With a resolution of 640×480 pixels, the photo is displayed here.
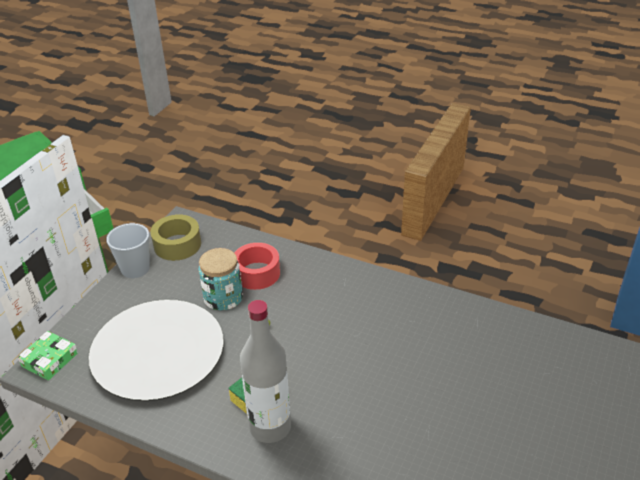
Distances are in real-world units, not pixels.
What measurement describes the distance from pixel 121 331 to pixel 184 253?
0.254 meters

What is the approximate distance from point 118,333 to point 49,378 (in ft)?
0.515

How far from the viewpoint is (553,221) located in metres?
2.971

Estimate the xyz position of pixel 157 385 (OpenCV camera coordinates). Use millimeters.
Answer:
(-308, 276, 1437)

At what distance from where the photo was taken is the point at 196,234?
1.723 m

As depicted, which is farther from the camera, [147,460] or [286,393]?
[147,460]

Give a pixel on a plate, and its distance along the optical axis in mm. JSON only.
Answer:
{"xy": [156, 349], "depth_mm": 1512}

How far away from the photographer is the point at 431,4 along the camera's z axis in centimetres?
461.8

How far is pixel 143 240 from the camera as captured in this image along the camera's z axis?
1.690m

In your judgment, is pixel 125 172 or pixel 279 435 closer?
pixel 279 435

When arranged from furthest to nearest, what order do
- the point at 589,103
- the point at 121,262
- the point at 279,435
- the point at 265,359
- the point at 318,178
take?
the point at 589,103, the point at 318,178, the point at 121,262, the point at 279,435, the point at 265,359

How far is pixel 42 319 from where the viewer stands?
79.52 inches

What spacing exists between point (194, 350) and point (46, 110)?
2.625 metres

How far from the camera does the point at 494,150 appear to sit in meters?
3.367

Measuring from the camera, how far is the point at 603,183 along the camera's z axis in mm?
3157

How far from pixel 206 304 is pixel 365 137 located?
79.50 inches

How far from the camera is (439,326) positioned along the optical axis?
5.080 feet

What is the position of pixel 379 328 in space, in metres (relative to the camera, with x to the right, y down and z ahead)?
(0.122, 0.181, 1.548)
